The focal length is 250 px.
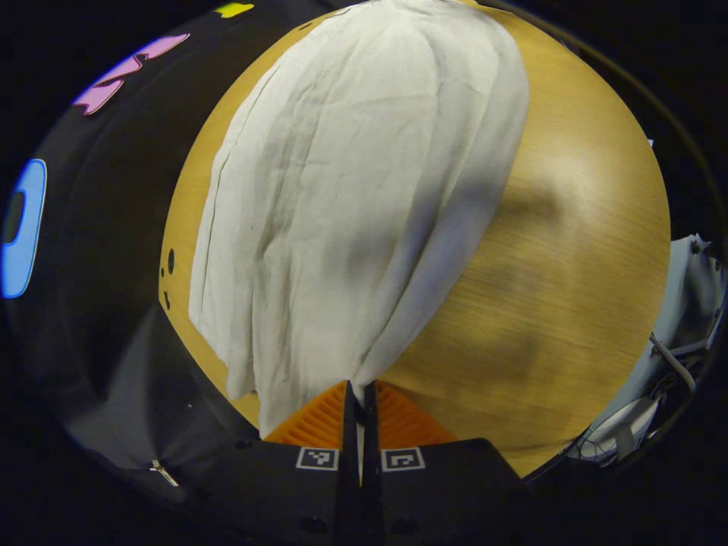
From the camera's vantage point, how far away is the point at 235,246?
218 mm

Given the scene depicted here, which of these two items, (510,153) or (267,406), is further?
(267,406)

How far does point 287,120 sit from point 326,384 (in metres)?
0.262

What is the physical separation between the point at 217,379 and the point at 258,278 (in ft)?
0.769

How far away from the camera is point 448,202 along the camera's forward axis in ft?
0.389

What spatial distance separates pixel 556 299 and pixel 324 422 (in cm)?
13.4

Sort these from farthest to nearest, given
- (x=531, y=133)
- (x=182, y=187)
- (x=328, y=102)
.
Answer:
(x=182, y=187), (x=328, y=102), (x=531, y=133)

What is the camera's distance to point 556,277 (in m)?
0.095

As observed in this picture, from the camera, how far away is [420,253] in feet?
0.420

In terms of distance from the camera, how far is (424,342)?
0.131 m

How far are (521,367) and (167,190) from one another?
0.694 meters

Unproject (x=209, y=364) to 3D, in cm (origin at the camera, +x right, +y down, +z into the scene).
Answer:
(-23.6, 15.7, 29.2)

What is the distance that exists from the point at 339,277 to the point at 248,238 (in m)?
0.107

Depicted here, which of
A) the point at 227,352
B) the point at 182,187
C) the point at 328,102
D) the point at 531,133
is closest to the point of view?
the point at 531,133

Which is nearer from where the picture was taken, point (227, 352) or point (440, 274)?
point (440, 274)

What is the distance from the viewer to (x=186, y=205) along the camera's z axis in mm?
350

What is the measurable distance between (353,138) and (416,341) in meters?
0.164

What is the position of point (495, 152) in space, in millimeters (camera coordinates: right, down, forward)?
(72, -76, 104)

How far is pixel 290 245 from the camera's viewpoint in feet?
0.591

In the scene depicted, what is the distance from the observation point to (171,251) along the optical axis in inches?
15.38

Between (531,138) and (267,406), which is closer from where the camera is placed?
(531,138)

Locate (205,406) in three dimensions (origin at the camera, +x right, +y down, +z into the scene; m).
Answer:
(-0.403, 0.383, 0.428)

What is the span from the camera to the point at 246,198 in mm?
209
